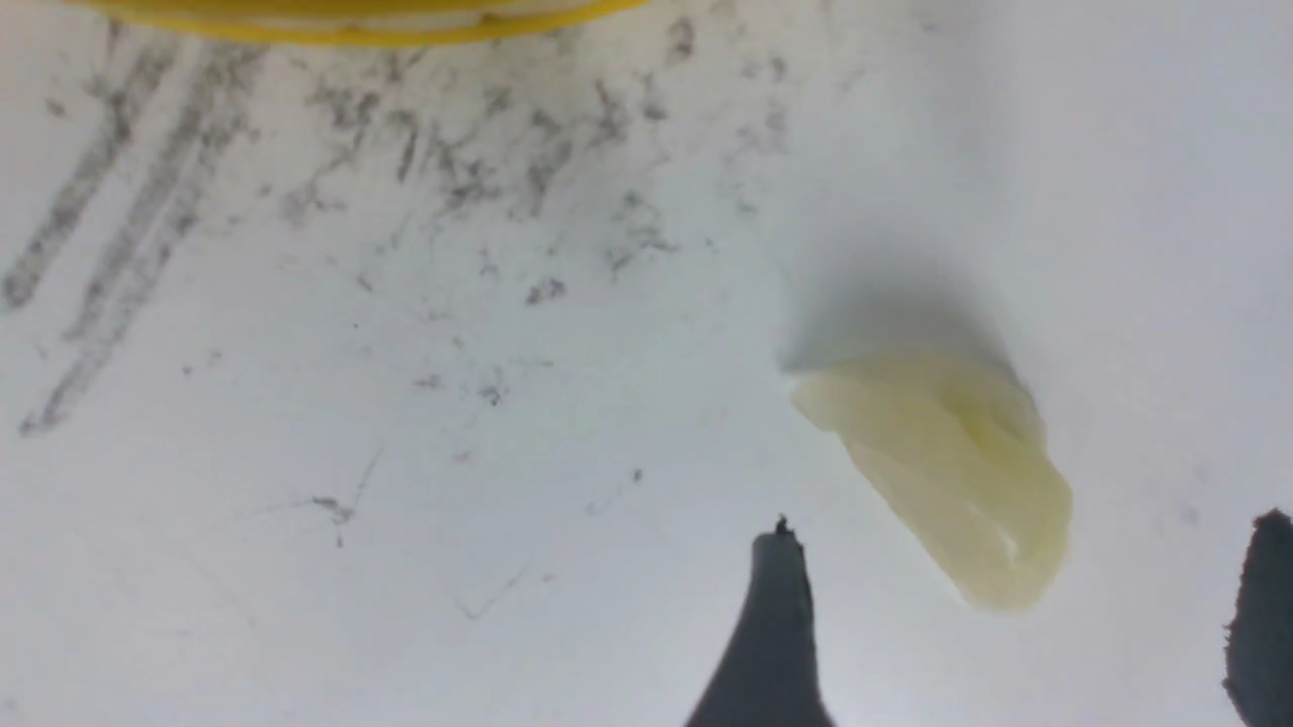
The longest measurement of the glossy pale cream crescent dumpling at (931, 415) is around 0.047 m.
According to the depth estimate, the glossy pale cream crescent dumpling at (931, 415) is 0.156 m from the camera.
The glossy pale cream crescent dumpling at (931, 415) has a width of 0.033 m.
